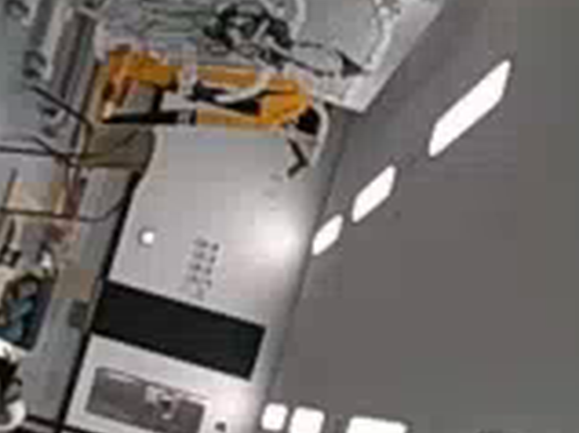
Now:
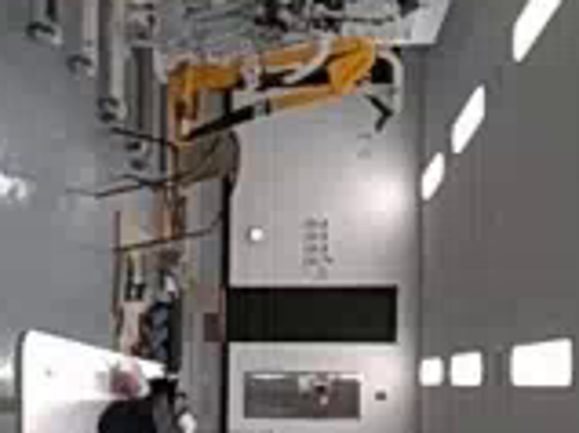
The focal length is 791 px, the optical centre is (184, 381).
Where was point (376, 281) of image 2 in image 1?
[247, 317]
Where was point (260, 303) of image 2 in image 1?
[132, 305]
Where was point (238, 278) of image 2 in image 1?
[118, 274]
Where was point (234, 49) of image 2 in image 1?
[177, 50]
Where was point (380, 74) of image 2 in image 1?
[307, 124]
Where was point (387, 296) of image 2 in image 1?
[253, 334]
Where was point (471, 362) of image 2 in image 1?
[313, 418]
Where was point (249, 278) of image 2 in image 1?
[129, 277]
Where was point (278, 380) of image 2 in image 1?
[128, 384]
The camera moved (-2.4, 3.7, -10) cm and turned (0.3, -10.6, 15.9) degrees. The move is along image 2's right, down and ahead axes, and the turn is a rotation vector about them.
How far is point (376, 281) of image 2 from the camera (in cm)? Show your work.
Same point in image 1: (247, 317)
Lens distortion: small
With the camera's turn undone = (247, 317) rotated by (-0.3, 10.6, -15.9) degrees = (376, 283)
Disparity in y = 283 - 281 = 2 px, too small to triangulate
Estimated depth ≈ 912.3 cm
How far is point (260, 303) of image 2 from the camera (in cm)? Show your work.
Same point in image 1: (132, 305)
Lens distortion: small
With the camera's turn undone = (132, 305) rotated by (-0.3, 10.6, -15.9) degrees = (259, 306)
Disparity in y = 306 - 303 = 3 px, too small to triangulate
Estimated depth ≈ 929.5 cm
